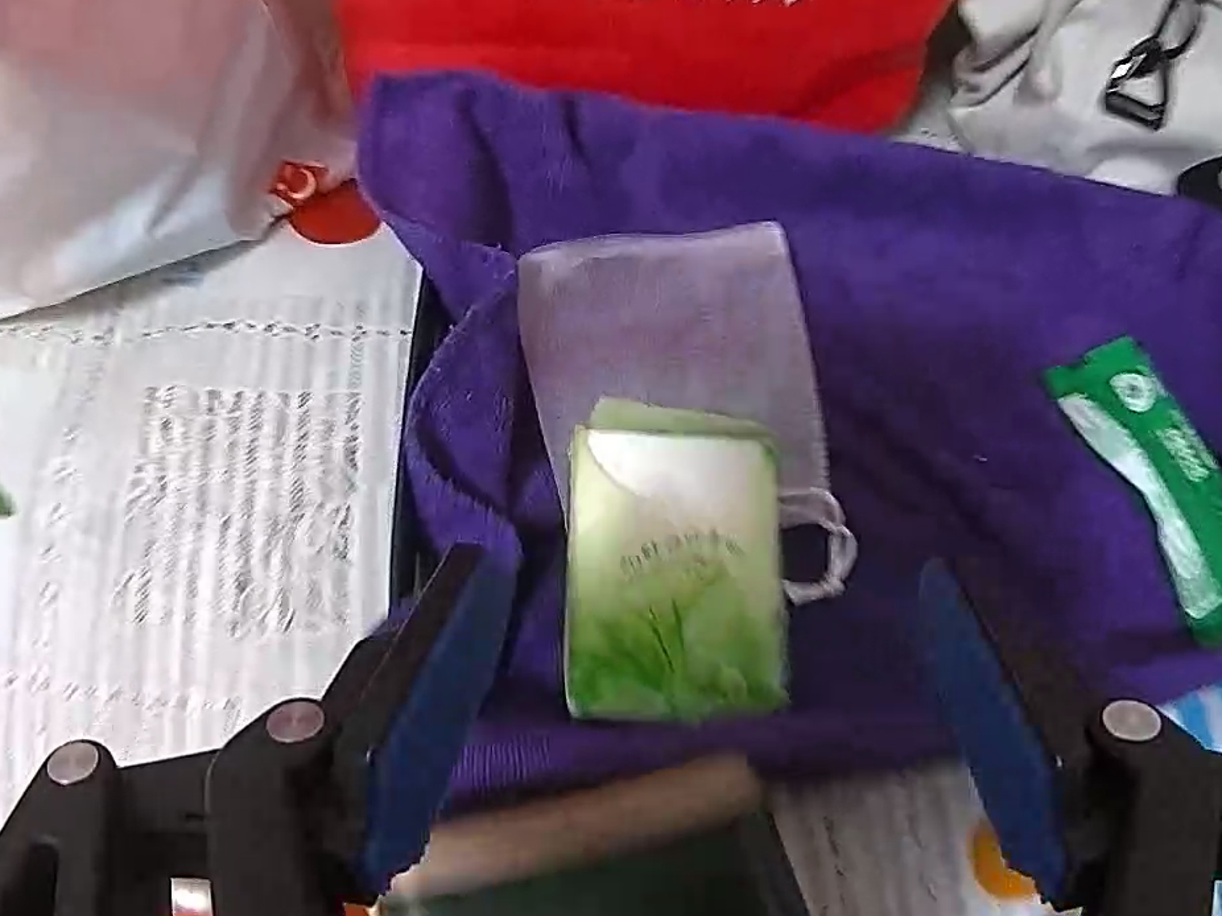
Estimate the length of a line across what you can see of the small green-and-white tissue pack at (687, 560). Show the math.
True span ≈ 5.3 cm
Edge pixels: (568, 560), (780, 560)
Span in pixels = 780 - 568 = 212 px
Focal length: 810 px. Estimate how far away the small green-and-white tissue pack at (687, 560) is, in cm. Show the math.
Depth = focal length * true span / span in pixels = 810 * 5.3 / 212 = 20.2 cm
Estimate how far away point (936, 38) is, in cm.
35.3
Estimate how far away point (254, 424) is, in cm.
22.1
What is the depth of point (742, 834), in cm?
13.4
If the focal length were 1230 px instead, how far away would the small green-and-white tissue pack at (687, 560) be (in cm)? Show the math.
Depth = focal length * true span / span in pixels = 1230 * 5.3 / 212 = 30.8 cm
